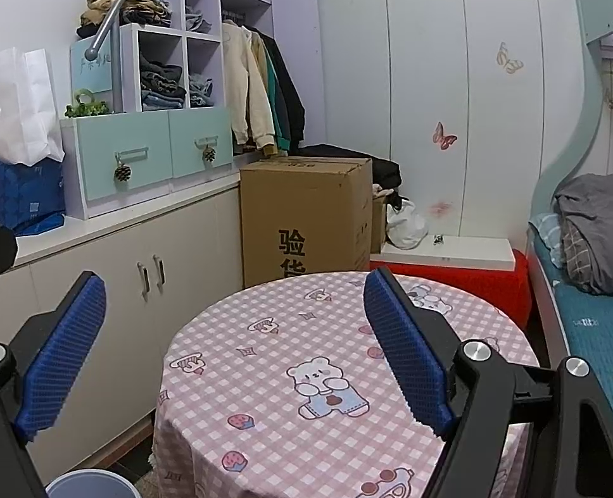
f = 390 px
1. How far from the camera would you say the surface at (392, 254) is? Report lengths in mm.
Depth: 1771 mm.
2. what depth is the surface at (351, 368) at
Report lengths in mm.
Around 552 mm.
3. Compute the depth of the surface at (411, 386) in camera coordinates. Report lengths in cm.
9.4 cm or so.
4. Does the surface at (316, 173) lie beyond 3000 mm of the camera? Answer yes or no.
no
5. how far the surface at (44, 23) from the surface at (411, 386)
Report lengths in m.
The distance is about 1.539 m.
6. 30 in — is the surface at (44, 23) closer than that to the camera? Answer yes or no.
no
